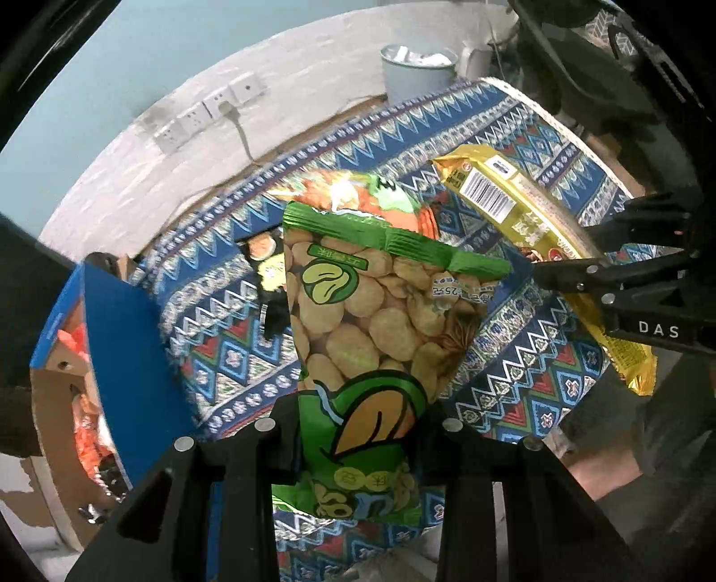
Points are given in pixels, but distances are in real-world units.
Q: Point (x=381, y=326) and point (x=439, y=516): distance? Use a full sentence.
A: The distance separating point (x=381, y=326) and point (x=439, y=516) is roughly 18.4 cm.
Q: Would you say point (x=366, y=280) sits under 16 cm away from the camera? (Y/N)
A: Y
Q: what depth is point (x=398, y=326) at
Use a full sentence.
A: The camera sees point (x=398, y=326) at a depth of 7.8 cm.
